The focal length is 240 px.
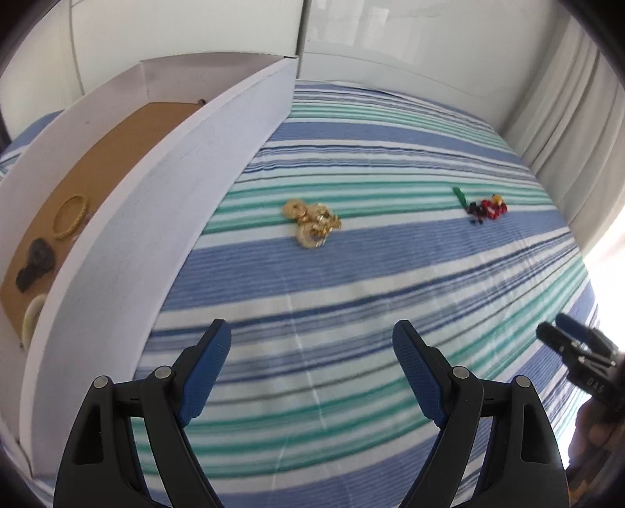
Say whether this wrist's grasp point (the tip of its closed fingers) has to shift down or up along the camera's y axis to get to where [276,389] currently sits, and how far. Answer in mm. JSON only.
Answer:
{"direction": "down", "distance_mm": 58}

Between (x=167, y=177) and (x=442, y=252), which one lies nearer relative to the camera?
(x=167, y=177)

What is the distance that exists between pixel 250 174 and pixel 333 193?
0.092 metres

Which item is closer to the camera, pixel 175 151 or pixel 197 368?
pixel 197 368

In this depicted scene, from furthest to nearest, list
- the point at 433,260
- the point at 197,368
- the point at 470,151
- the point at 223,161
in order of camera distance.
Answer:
1. the point at 470,151
2. the point at 433,260
3. the point at 223,161
4. the point at 197,368

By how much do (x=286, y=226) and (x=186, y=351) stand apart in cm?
15.4

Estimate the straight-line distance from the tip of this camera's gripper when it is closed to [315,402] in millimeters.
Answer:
72

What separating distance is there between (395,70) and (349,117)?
26.2cm

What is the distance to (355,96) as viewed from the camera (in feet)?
1.340

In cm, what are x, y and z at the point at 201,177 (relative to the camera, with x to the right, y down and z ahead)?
(-8.6, -6.4, 16.9)

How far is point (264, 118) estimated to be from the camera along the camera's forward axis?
0.242 metres

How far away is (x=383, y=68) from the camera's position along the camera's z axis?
41.0 centimetres

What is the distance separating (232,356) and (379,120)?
1.358 feet

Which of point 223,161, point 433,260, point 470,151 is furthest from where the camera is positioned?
point 470,151

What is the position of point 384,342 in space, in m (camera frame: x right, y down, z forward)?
(0.060, 0.067, 0.178)

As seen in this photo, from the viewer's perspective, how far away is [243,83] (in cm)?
17.4

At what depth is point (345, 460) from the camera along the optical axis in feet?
0.425

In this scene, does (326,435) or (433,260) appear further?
(433,260)

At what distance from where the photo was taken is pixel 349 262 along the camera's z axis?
0.209 meters

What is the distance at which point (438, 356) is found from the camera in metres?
0.078

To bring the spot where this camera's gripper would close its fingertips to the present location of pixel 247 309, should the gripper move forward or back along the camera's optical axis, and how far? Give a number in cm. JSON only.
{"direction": "forward", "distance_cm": 4.6}

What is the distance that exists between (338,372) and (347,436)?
5.3cm

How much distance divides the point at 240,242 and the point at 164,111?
0.323 meters

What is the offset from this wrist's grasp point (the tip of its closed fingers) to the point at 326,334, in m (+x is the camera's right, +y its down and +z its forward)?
(0.012, 0.023, 0.046)

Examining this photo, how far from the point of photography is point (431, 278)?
0.699 feet

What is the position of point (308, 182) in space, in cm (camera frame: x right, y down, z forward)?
(-0.3, -8.2, 25.1)

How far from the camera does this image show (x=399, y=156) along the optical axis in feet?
1.015
